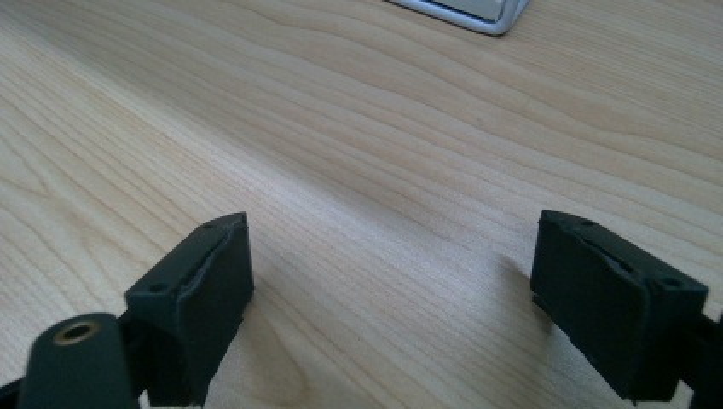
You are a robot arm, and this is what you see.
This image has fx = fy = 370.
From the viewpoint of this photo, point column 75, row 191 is 119 millimeters away.
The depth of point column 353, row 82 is 143 millimeters.
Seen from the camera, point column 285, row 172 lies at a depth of 123 millimeters.
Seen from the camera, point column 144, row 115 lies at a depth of 135 millimeters.
